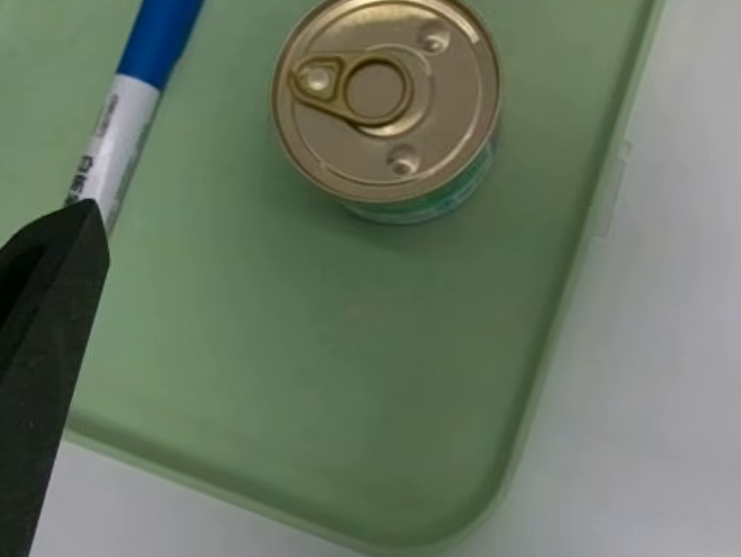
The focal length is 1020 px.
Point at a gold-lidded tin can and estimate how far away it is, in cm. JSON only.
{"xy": [383, 94], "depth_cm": 28.8}
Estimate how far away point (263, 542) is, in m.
0.306
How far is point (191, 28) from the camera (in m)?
0.334
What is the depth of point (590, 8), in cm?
31.9
